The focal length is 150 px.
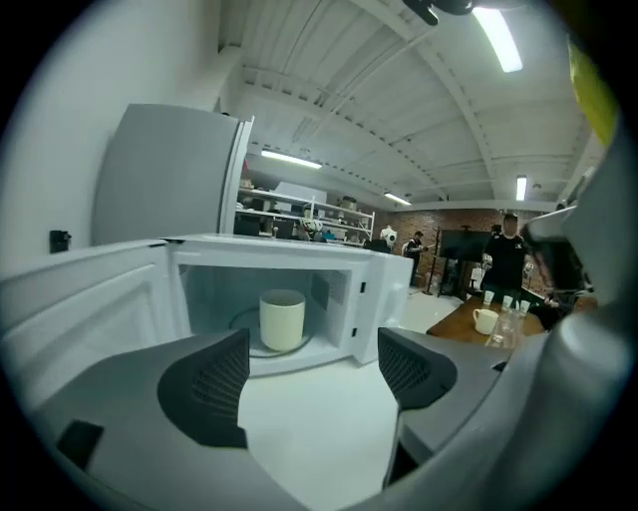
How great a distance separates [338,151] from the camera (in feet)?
9.221

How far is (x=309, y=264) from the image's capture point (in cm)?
23.3

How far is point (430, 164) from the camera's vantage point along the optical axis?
251.4 centimetres

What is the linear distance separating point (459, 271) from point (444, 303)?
1.202 metres

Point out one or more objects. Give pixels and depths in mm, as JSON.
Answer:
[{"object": "cream cup", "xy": [281, 319], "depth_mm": 248}]

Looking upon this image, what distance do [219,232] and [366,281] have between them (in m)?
0.513

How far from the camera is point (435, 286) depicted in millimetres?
3647

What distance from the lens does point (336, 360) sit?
0.307 metres

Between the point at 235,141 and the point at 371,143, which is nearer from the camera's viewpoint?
the point at 235,141

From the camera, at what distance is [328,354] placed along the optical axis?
28.0 centimetres

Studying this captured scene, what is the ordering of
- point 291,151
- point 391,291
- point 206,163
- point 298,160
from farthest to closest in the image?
point 291,151
point 298,160
point 206,163
point 391,291

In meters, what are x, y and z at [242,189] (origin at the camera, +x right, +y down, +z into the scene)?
(-1.520, -1.311, 2.637)

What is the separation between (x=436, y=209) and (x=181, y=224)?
18.775 ft

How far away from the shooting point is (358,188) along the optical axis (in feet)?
14.775

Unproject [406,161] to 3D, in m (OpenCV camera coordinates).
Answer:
(1.806, -1.983, 2.602)

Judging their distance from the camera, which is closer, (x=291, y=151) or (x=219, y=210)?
(x=219, y=210)

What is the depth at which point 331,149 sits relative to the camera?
2767mm

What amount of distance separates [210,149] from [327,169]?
3.776 m
